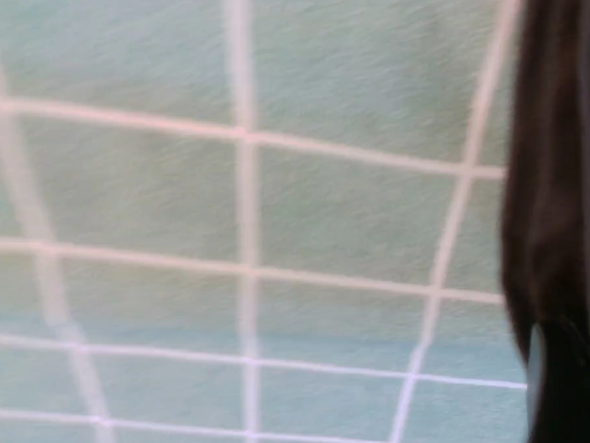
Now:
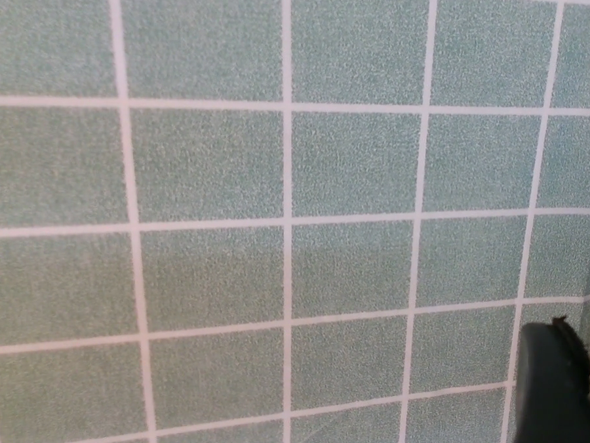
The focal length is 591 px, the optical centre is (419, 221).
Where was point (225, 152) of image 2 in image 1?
out of view
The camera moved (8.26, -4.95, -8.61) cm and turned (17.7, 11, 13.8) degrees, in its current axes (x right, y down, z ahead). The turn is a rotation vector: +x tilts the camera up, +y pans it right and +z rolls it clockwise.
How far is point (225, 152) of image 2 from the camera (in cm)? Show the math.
In image 1: out of view, so can't triangulate
Depth ~ 19.3 cm
